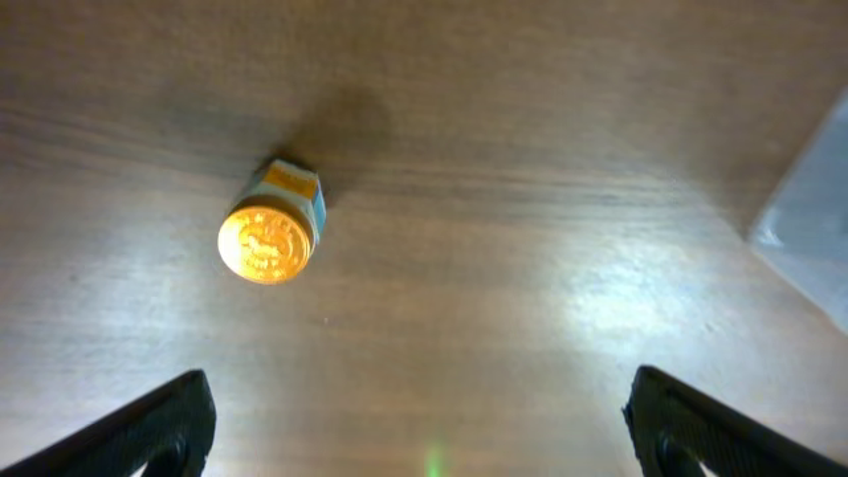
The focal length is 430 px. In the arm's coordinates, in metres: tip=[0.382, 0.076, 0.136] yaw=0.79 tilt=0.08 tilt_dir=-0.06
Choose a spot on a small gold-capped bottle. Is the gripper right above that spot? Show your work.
Small gold-capped bottle: at (272, 239)
Going straight down, the gripper lands at: (408, 163)
Offset right in the image ≈ -0.059 m
Offset up in the image ≈ -0.013 m
Image right, in the arm's axes = (cos(yaw), sin(yaw)) = (cos(0.79), sin(0.79)) = (0.704, 0.710)
Image up, in the arm's axes = (-sin(yaw), cos(yaw)) = (-0.710, 0.704)
Move = offset right * image right + offset up * image up = -0.059 * (0.704, 0.710) + (-0.013) * (-0.710, 0.704) = (-0.032, -0.051) m
New position = tip + move = (0.382, 0.076) + (-0.032, -0.051) = (0.350, 0.025) m
Distance to move = sqrt((-0.032)^2 + (-0.051)^2) = 0.060 m
Lined up (within 0.02 m)? 0.060 >= 0.02, so no
